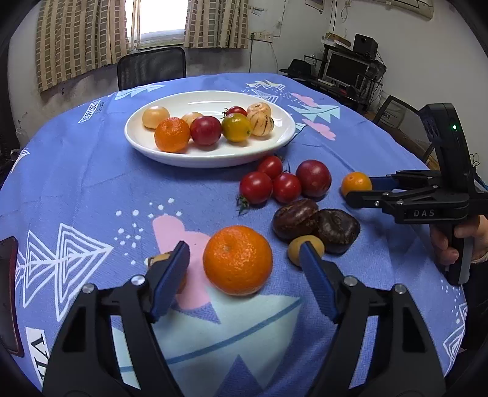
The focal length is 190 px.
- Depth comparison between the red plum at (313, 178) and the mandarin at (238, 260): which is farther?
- The red plum.
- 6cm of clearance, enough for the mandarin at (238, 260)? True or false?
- True.
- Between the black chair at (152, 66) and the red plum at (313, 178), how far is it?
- 112.3cm.
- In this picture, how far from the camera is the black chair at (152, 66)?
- 79.8cm.
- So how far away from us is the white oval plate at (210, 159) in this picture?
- 16.9cm.
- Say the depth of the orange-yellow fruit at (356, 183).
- 17.8cm.
